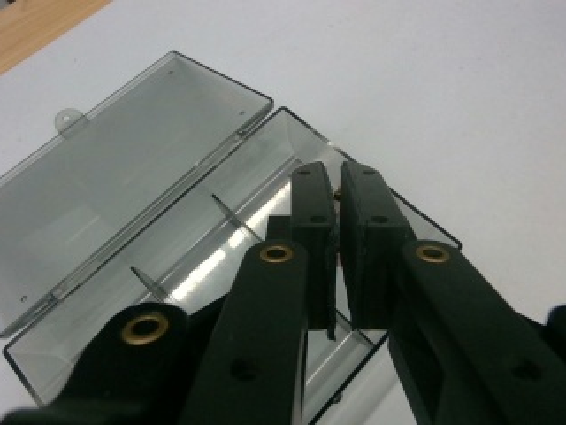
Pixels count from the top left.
depth of the spot at pixel (398, 181)	0.245 metres
estimated 3D distance, the spot at pixel (27, 397) to the lid near (107, 177)	0.134 metres
the spot at pixel (188, 353) range from camera	0.062 metres
est. distance the divided tray near (195, 264) to the spot at pixel (425, 89)	0.200 metres
